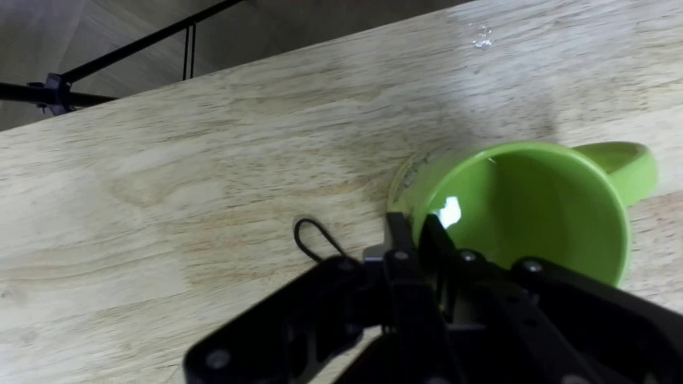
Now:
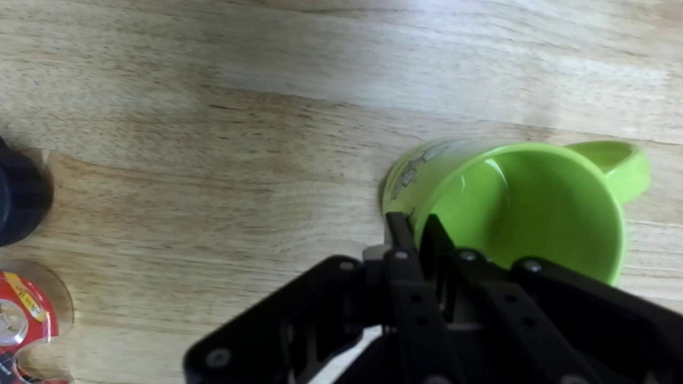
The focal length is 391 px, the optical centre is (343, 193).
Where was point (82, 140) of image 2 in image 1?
hidden
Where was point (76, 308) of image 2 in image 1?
out of view
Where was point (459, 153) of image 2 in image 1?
moved
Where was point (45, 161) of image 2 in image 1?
hidden
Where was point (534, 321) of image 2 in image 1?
on the gripper
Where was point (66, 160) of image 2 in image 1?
hidden
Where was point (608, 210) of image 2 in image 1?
moved
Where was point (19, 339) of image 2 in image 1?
out of view
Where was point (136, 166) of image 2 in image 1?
hidden
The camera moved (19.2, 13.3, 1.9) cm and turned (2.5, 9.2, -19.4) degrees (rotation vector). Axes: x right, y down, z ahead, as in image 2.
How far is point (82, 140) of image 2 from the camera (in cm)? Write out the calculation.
In image 1: hidden, so can't triangulate
Estimated depth ≈ 24.4 cm
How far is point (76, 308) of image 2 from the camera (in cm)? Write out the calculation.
In image 1: out of view, so can't triangulate
Estimated depth ≈ 25.4 cm
